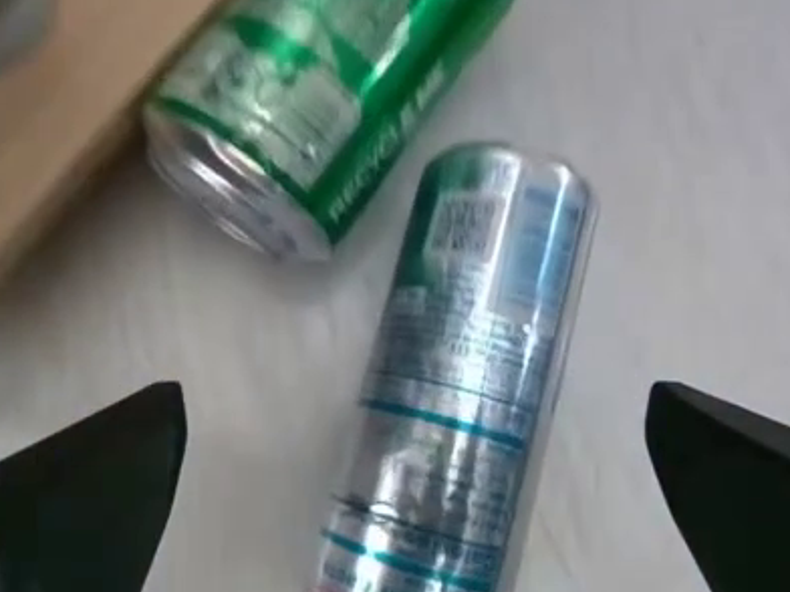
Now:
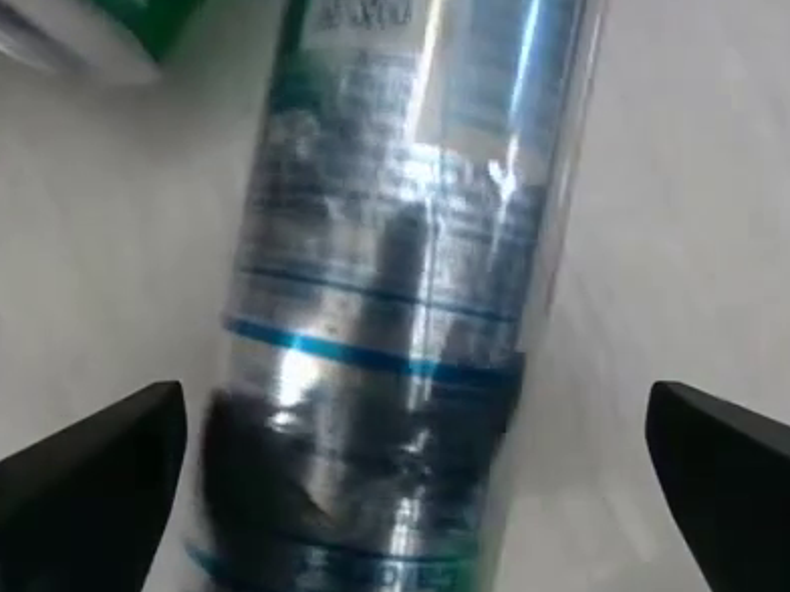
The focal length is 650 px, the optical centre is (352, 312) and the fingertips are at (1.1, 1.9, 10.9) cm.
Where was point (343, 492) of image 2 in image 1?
[433, 505]
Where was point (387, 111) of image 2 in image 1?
[471, 293]
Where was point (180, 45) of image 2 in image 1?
[341, 243]
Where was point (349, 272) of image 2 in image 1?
[444, 376]
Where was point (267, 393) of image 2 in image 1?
[390, 441]
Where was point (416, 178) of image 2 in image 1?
[484, 329]
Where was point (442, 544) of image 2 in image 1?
[488, 538]
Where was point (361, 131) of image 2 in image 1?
[456, 302]
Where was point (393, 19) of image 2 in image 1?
[477, 246]
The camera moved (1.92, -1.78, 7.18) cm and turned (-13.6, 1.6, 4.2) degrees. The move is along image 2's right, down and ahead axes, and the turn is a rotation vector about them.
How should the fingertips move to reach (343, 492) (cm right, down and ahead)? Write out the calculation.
Same point in image 1: (433, 505)
Lens distortion: small
Corrected for the turn = (433, 505) rotated by (13.6, -1.6, -4.2) degrees = (420, 340)
Parallax in y = 340 - 492 = -152 px
Pixels from centre = 340 - 312 = 28 px
Depth = (focal length * move down - pixels from centre * move ahead) / parallax = (650 * (-1.78) - 28 * 7.18) / (-152) = (-1157 - 201.04) / (-152) = -1358.04 / (-152) = 8.9 cm
Right of the camera = (x - centre x) * depth / focal length = (343 - 352) * 8.9 / 650 = -0.1 cm
Down from the camera = (y - centre y) * depth / focal length = (492 - 312) * 8.9 / 650 = 2.5 cm
Offset = (right, down, depth) - fingertips = (-0.1, 2.5, 8.9) - (1.1, 1.9, 10.9) = (-1.2, 0.6, -2.0) cm
Between the fingers? yes
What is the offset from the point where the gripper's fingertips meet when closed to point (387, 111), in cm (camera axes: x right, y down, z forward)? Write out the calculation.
Same point in image 1: (471, 293)
Lens distortion: small
Corrected for the turn = (471, 293) rotated by (13.6, -1.6, -4.2) degrees = (449, 127)
Parallax in x = 449 - 387 = 62 px
Pixels from centre = 449 - 352 = 97 px
Depth = (focal length * move right - pixels from centre * move ahead) / parallax = (650 * 1.92 - 97 * 7.18) / 62 = (1248 - 696.46) / 62 = 551.54 / 62 = 8.9 cm
Right of the camera = (x - centre x) * depth / focal length = (387 - 352) * 8.9 / 650 = 0.5 cm
Down from the camera = (y - centre y) * depth / focal length = (111 - 312) * 8.9 / 650 = -2.8 cm
Offset = (right, down, depth) - fingertips = (0.5, -2.8, 8.9) - (1.1, 1.9, 10.9) = (-0.6, -4.7, -2.0) cm
Between the fingers? no
